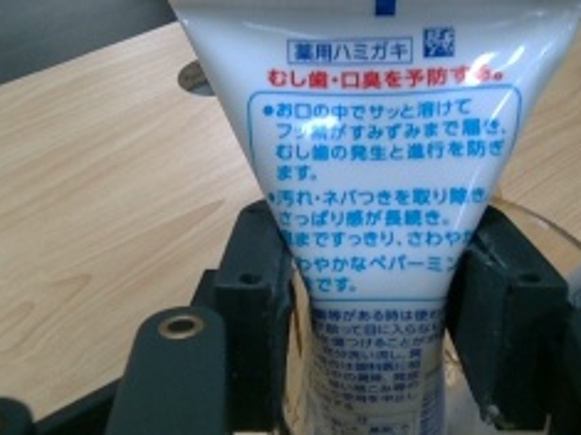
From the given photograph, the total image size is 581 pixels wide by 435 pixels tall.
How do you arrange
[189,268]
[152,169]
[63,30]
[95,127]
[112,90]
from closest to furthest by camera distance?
[189,268]
[152,169]
[95,127]
[112,90]
[63,30]

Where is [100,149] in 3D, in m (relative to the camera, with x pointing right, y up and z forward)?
(-0.106, 0.038, 0.305)

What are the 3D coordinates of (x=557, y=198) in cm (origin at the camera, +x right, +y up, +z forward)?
(13.4, 0.9, 26.3)

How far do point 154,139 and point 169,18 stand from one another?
142.9 cm

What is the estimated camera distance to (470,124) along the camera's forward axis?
0.260 feet

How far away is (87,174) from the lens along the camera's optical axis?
29.1 centimetres

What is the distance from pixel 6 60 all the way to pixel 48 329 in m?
1.472

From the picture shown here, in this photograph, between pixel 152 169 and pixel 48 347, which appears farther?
pixel 152 169

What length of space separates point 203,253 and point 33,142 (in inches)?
5.41

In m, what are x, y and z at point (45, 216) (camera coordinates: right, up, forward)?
(-0.121, 0.001, 0.270)

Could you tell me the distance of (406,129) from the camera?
0.262ft

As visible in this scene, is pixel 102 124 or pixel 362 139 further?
pixel 102 124

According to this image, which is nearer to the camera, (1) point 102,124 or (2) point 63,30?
(1) point 102,124

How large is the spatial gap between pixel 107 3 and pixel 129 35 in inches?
9.18

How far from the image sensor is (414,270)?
0.086m

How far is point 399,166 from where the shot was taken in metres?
0.082

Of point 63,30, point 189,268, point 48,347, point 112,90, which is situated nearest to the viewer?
point 48,347

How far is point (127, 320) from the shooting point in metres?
0.226

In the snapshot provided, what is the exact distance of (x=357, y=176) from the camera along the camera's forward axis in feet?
0.271

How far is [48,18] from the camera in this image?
1614 millimetres

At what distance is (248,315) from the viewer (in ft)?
0.247

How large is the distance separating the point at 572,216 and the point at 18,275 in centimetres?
26.0

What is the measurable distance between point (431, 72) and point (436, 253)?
2.8 cm
